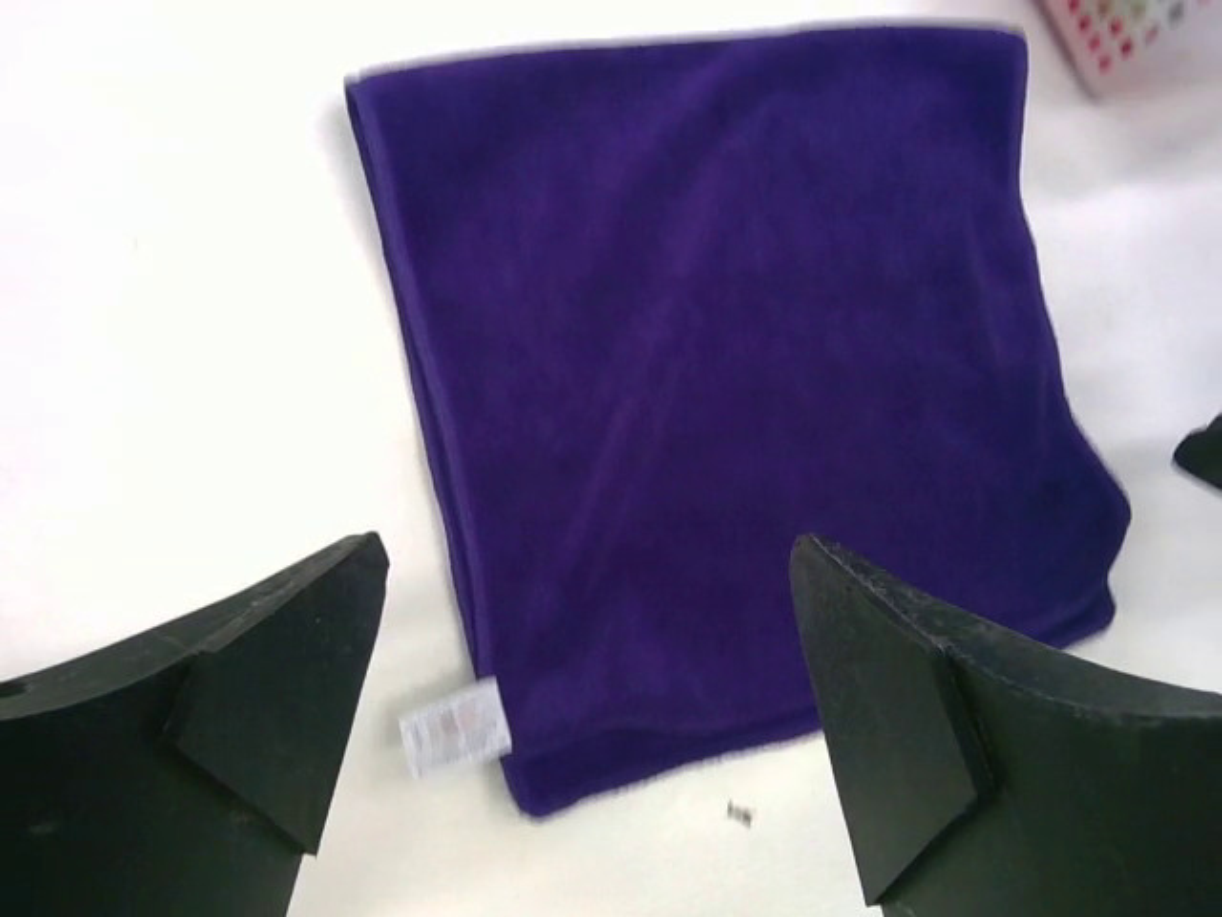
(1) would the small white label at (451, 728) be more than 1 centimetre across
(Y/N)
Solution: Y
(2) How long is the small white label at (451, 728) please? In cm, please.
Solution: 3.6
